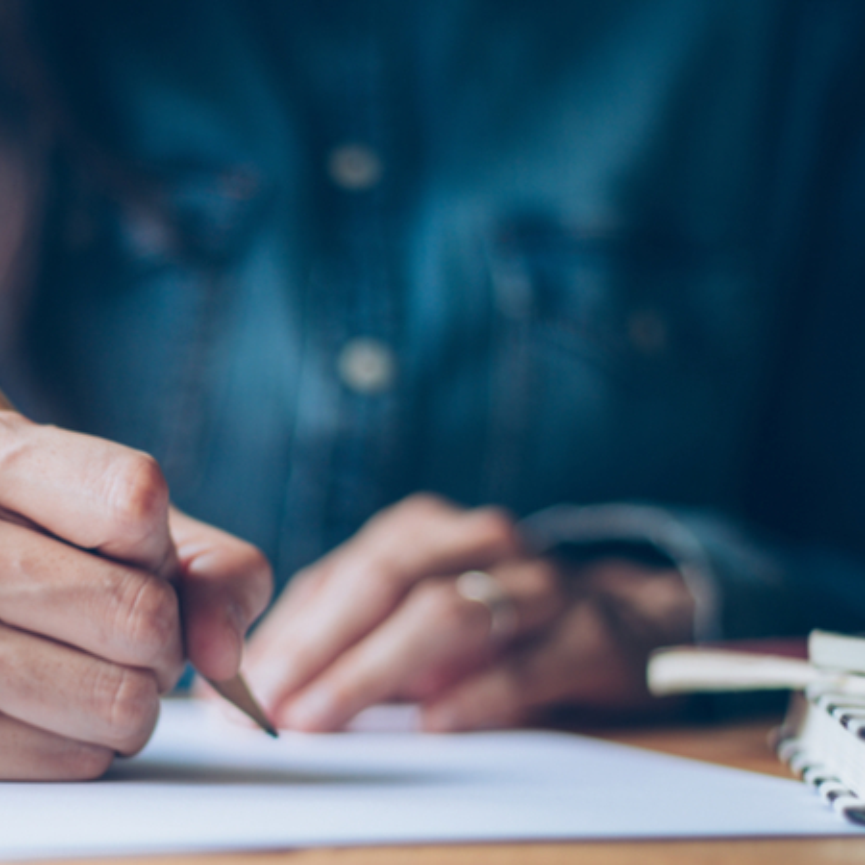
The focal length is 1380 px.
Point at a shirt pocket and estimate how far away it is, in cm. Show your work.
Position in the image: (619, 362)
Endpoints: (619, 227), (619, 496)
Apparent size = 496 - 227 = 269 px
Actual size ≈ 12.2 cm
Depth = focal length · actual size / apparent size = 1380 · 12.2 / 269 = 62.6 cm
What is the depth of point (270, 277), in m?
0.582
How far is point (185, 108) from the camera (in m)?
0.579
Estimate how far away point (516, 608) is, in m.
0.434
